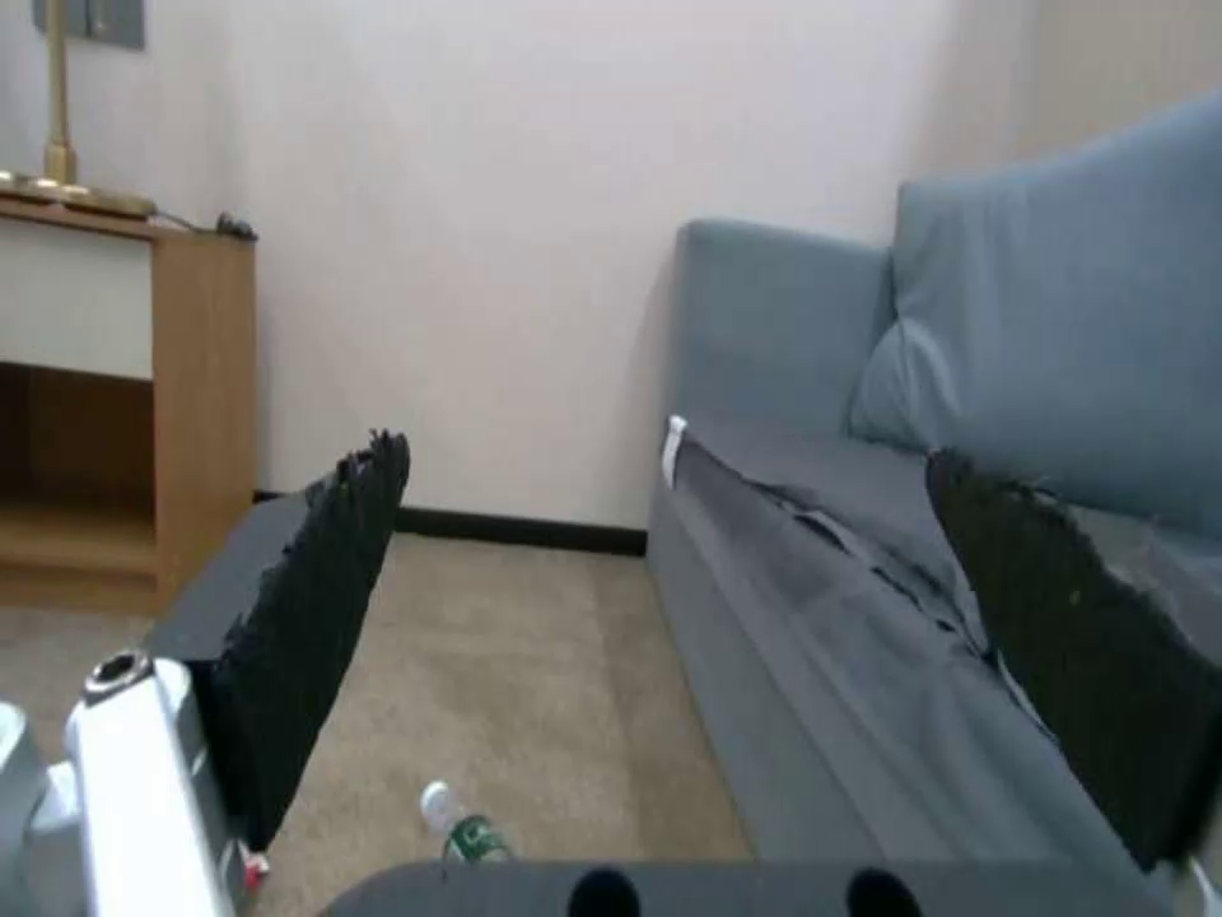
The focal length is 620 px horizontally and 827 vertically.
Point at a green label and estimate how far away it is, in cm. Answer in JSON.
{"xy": [472, 842], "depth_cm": 57.7}
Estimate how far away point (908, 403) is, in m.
1.095
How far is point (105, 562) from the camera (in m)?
0.906
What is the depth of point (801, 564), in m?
0.573
